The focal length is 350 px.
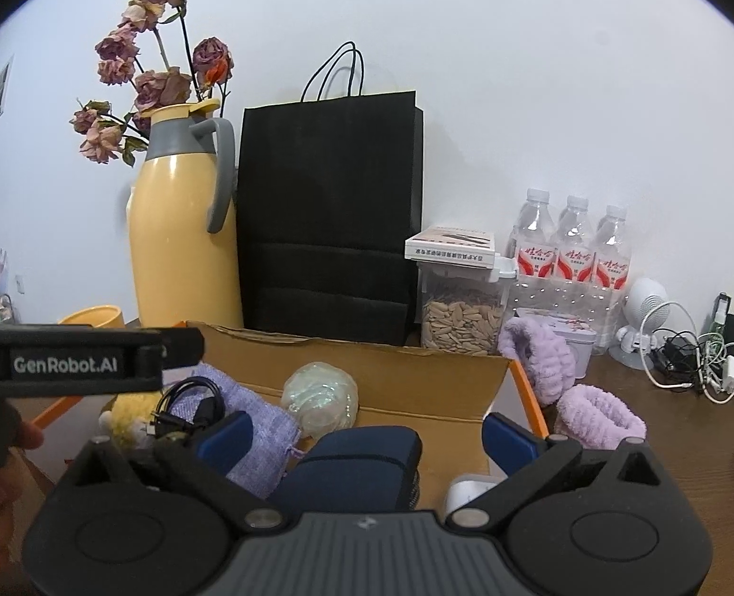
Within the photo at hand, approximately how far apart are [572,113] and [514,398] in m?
0.436

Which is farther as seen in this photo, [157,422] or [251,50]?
[251,50]

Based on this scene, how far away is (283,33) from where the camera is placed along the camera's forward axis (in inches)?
18.68

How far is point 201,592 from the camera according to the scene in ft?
0.103

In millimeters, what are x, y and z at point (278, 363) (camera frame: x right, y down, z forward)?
(-84, 62, 325)

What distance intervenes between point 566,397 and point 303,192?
388 millimetres

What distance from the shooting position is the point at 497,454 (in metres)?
0.111

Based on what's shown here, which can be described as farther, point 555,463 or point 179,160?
point 179,160

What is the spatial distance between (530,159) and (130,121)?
2.100 ft

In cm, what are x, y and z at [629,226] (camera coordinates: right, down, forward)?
(40.3, -12.1, 42.7)

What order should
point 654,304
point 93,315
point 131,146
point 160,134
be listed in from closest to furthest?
point 160,134 → point 93,315 → point 654,304 → point 131,146

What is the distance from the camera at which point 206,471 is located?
0.066 meters

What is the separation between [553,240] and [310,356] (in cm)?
36.1

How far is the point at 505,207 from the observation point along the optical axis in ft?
1.578

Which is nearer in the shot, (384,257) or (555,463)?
(555,463)

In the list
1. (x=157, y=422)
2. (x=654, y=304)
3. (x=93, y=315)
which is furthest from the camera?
(x=654, y=304)

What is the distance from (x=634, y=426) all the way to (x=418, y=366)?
0.662ft

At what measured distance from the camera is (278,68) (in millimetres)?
497

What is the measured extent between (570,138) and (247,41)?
0.568m

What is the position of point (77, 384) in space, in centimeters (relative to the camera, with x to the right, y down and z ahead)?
(-9.5, 2.5, 8.4)

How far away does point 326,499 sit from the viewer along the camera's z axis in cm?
13.5

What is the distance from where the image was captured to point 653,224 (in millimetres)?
412

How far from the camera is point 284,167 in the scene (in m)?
0.447
